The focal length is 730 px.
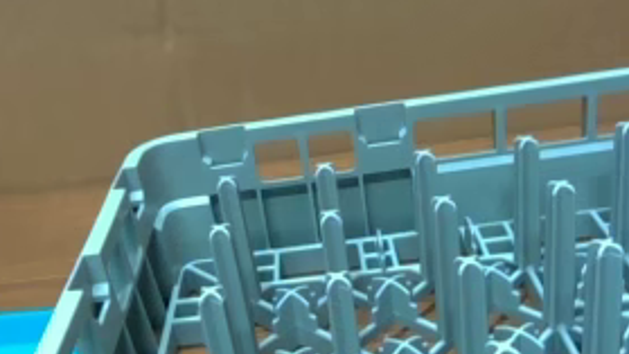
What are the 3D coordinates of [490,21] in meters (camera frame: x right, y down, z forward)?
(0.132, -0.118, 0.570)

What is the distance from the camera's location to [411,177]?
0.441 metres

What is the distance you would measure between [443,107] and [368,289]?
0.371 ft

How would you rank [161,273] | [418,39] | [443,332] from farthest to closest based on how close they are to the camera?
[418,39], [161,273], [443,332]

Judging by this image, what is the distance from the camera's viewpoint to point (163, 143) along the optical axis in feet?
1.403

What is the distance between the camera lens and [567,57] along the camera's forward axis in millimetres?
580

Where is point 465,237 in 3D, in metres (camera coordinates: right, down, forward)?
(0.087, 0.035, 0.434)

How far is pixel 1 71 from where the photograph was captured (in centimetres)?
60.0

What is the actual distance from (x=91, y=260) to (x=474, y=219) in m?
0.224

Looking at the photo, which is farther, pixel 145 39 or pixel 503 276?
pixel 145 39

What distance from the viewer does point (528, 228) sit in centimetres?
42.0

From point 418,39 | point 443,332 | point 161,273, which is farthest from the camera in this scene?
point 418,39

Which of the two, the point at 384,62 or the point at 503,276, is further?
the point at 384,62

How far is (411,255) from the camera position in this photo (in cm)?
44.8

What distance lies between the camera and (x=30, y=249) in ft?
1.799

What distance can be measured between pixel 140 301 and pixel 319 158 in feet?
0.438

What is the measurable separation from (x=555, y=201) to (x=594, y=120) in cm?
10.7

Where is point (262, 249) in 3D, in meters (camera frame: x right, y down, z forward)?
(-0.033, 0.045, 0.455)

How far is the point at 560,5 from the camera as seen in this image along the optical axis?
1.851 feet

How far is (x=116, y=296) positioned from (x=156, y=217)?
0.100 meters

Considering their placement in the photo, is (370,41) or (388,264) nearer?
(388,264)

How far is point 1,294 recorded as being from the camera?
495 millimetres

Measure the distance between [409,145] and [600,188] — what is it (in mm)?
111
